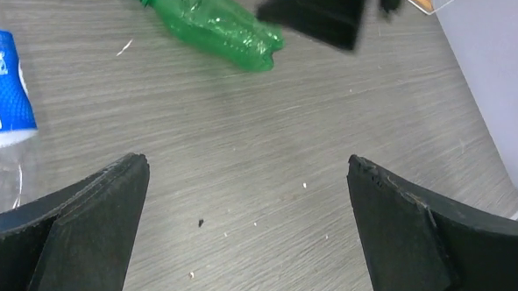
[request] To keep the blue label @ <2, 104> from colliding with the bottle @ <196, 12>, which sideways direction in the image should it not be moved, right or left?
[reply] right
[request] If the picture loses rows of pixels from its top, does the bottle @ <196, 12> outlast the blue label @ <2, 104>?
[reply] no
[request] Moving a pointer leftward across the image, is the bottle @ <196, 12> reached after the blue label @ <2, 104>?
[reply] no
